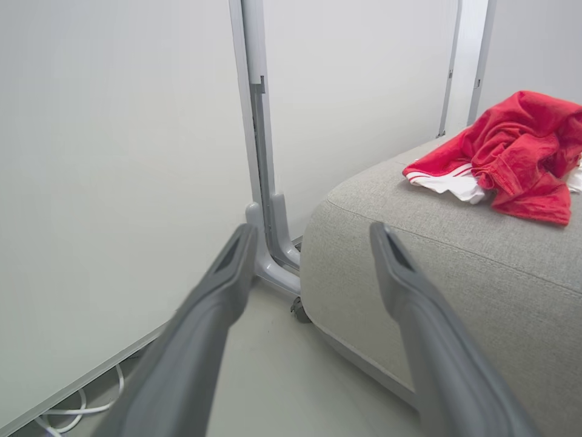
- the depth at the spot at pixel (254, 82) in cm? Number only.
= 59.3
- How much distance separates the camera from the spot at pixel (482, 57) in cm? Number only.
= 115.5
- So how far away from us is the spot at pixel (363, 96) in this picture in cm? Number only.
= 85.3
- how far away is the spot at pixel (412, 228) from the camera in this shot
Use cm. Number only.
= 34.8
- Seen from the camera, which is farther off, the spot at pixel (3, 379) or the spot at pixel (578, 218)?
= spot at pixel (3, 379)
